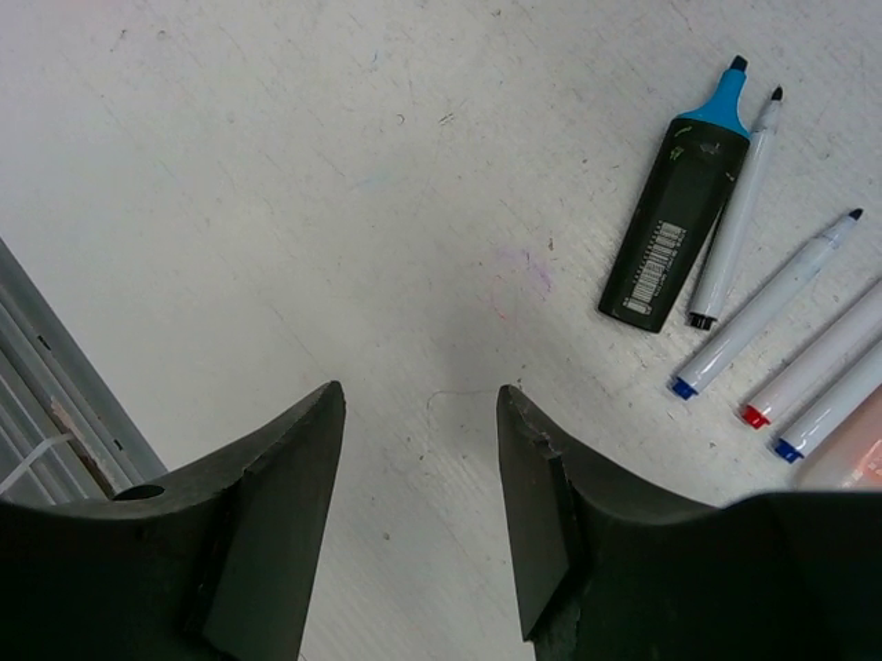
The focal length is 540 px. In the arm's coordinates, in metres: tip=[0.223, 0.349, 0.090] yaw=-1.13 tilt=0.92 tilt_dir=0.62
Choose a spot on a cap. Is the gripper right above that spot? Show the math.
Cap: pixel (751, 416)
Going straight down, the gripper lands at: (466, 381)
Offset right in the picture ≈ 0.105 m
Offset up in the picture ≈ -0.010 m
Picture right, in the arm's axes = (cos(yaw), sin(yaw)) = (cos(-1.13), sin(-1.13)) = (0.427, -0.904)
Picture up, in the arm's axes = (-sin(yaw), cos(yaw)) = (0.904, 0.427)
Move = offset right · picture right + offset up · picture up = 0.105 · (0.427, -0.904) + (-0.010) · (0.904, 0.427) = (0.036, -0.099) m
Goal = tip + move = (0.223, 0.349) + (0.036, -0.099) = (0.259, 0.250) m
Distance to move = √(0.036² + (-0.099)²) = 0.105 m
Lined up (within 0.02 m)? 0.105 ≥ 0.02, so no
